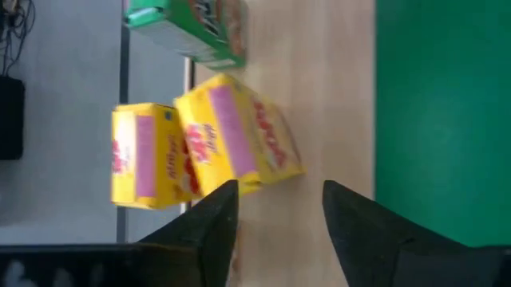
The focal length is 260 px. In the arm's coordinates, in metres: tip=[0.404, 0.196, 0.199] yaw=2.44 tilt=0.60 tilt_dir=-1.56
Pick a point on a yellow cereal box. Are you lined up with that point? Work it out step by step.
Yellow cereal box: at (238, 136)
Where the gripper would land if it went straight down: (333, 178)
Gap right in the image: about -0.035 m
Gap up in the image: about 0.028 m
Image right, in the arm's axes = (cos(yaw), sin(yaw)) = (cos(2.44), sin(2.44)) = (-0.764, 0.645)
Image up, in the arm's axes = (-sin(yaw), cos(yaw)) = (-0.645, -0.764)
Move = gap right * image right + gap up * image up = -0.035 * (-0.764, 0.645) + 0.028 * (-0.645, -0.764) = (0.009, -0.044) m
Goal = tip + move = (0.404, 0.196) + (0.009, -0.044) = (0.413, 0.152) m
Length of the move = sqrt(0.009^2 + (-0.044)^2) = 0.045 m
Lined up (within 0.02 m)? 0.045 >= 0.02, so no
